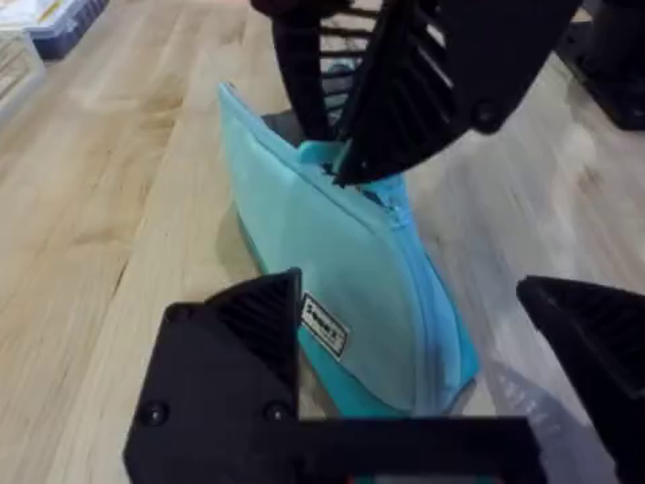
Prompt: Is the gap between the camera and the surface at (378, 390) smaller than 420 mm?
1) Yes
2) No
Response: 1) Yes

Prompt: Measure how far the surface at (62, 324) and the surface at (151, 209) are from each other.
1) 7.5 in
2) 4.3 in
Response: 2) 4.3 in

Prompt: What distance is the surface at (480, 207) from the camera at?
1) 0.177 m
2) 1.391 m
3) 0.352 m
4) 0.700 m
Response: 3) 0.352 m

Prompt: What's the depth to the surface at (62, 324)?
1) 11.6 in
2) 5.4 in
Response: 1) 11.6 in

